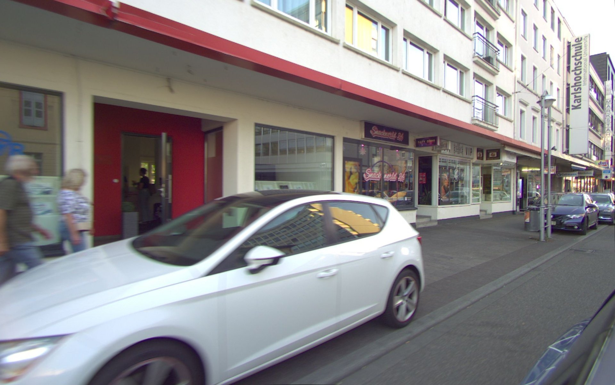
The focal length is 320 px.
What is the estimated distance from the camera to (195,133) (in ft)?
26.9

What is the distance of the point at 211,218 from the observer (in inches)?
105

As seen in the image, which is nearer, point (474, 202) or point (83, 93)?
point (83, 93)

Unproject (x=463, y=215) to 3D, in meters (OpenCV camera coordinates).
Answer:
(7.08, 1.14, 14.10)

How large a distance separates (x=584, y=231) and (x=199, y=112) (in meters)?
13.2

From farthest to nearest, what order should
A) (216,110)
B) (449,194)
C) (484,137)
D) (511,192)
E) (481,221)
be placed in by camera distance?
(511,192)
(449,194)
(481,221)
(484,137)
(216,110)

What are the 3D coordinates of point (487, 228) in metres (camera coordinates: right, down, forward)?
(6.68, 1.39, 11.57)

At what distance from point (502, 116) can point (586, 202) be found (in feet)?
23.5

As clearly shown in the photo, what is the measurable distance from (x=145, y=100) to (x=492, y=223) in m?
13.7

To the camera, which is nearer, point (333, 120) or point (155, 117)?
point (155, 117)

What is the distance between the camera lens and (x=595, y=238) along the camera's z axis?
9832mm

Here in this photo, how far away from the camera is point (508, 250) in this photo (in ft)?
25.5

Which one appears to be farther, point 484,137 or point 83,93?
point 484,137

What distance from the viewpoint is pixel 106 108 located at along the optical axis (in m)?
6.89

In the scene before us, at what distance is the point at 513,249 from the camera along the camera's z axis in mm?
7849

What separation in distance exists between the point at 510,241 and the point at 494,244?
860 mm

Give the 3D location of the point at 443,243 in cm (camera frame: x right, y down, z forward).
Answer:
(372, 140, 842)

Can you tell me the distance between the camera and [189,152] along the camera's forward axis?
8090mm

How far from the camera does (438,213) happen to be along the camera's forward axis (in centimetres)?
1275

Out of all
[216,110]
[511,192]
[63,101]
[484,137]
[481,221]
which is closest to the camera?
[63,101]

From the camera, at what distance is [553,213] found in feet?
33.3

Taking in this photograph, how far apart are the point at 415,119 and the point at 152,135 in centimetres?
726

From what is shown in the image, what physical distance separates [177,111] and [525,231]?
11709 mm
